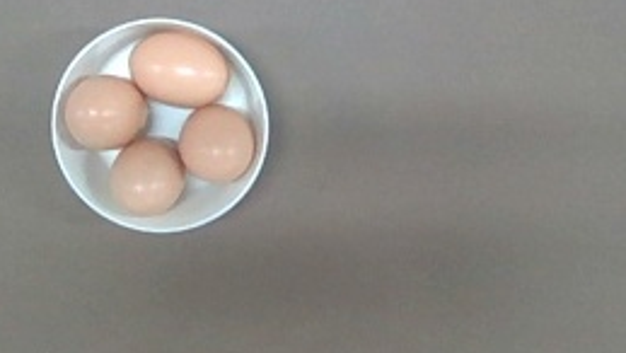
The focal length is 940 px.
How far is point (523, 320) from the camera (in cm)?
57.5
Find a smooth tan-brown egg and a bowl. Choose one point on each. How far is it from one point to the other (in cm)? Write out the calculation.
Smooth tan-brown egg: at (218, 143), depth ≈ 51.1 cm
Bowl: at (105, 59), depth ≈ 53.9 cm
Difference across the image ≈ 8.1 cm
Depth difference = 53.9 − 51.1 = 2.8 cm
Distance = √(difference across the image² + depth difference²) = √(8.1² + 2.8²) = 8.6 cm
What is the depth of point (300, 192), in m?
0.566
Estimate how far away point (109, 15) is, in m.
0.553
